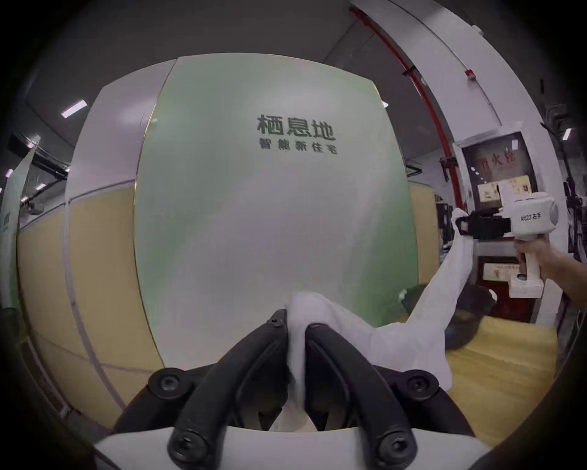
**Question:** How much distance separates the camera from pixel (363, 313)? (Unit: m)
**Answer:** 0.604 m.

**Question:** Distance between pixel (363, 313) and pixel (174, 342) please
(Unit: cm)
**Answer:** 67.6 cm.

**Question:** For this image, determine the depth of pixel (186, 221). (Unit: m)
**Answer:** 0.431 m.

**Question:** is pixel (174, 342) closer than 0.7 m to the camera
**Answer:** Yes.

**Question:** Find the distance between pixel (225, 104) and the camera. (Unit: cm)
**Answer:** 47.5 cm.

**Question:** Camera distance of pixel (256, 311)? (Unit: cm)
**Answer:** 48.2 cm.

